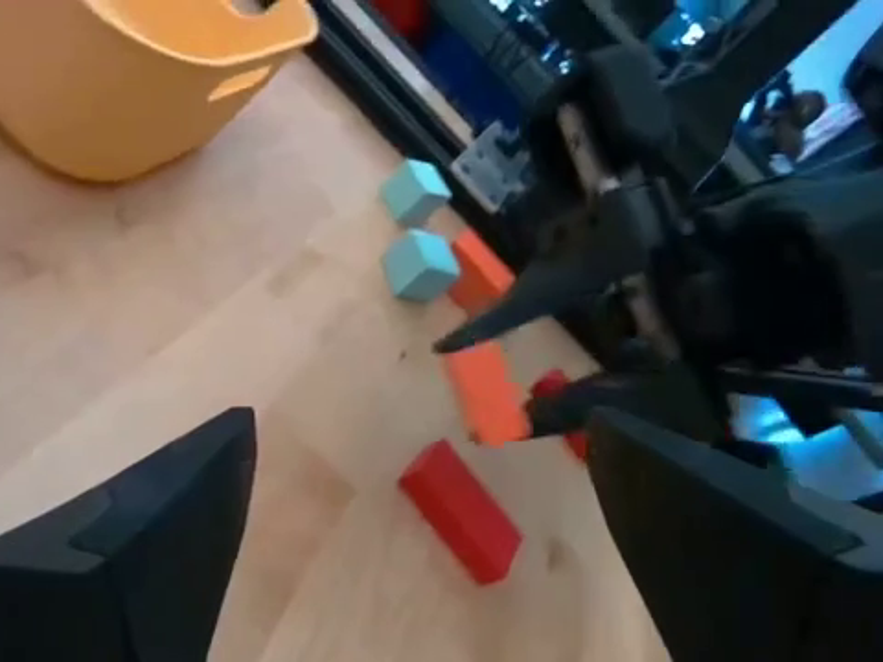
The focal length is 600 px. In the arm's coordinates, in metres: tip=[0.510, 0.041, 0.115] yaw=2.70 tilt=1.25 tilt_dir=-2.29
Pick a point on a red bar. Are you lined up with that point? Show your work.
Red bar: at (462, 510)
Spot straight below the gripper: (144, 622)
Error right in the picture ≈ 0.121 m
Error up in the picture ≈ 0.071 m
Picture right, in the arm's axes = (cos(yaw), sin(yaw)) = (cos(2.70), sin(2.70)) = (-0.904, 0.427)
Picture up, in the arm's axes = (-sin(yaw), cos(yaw)) = (-0.427, -0.904)
Move = error right * picture right + error up * picture up = 0.121 * (-0.904, 0.427) + 0.071 * (-0.427, -0.904) = (-0.140, -0.013) m
Goal = tip + move = (0.510, 0.041) + (-0.140, -0.013) = (0.370, 0.028) m
Distance to move = sqrt((-0.140)^2 + (-0.013)^2) = 0.141 m
Lined up (within 0.02 m)? 0.141 >= 0.02, so no
